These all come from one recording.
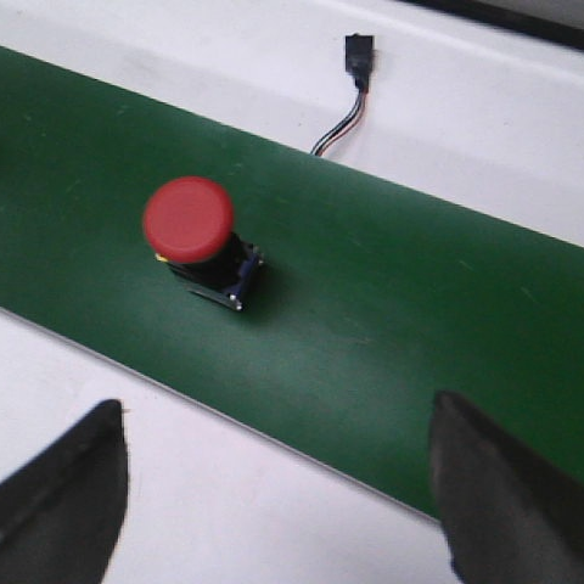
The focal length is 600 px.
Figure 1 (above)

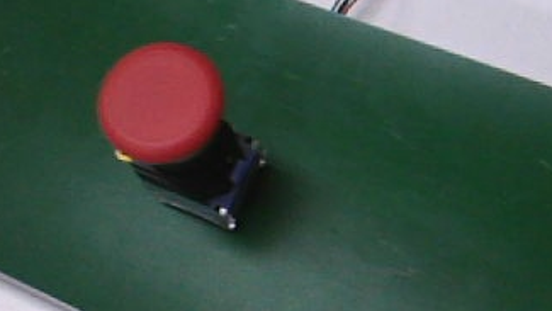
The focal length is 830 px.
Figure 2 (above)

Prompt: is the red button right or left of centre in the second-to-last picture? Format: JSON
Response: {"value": "left"}

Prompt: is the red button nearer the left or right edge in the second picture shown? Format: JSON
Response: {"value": "left"}

